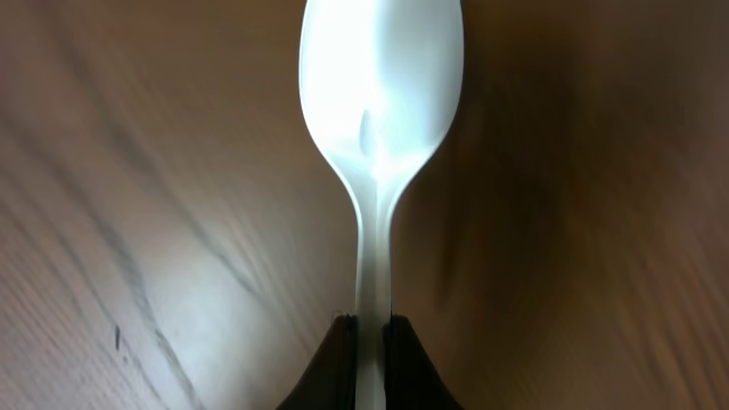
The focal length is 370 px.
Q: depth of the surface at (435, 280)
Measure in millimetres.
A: 230
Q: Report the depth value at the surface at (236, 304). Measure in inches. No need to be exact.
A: 9
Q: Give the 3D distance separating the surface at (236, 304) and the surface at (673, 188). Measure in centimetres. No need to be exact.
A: 29
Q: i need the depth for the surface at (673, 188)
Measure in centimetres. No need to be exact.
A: 24
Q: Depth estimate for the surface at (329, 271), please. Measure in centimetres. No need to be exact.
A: 22
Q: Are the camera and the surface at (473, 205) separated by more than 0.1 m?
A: yes
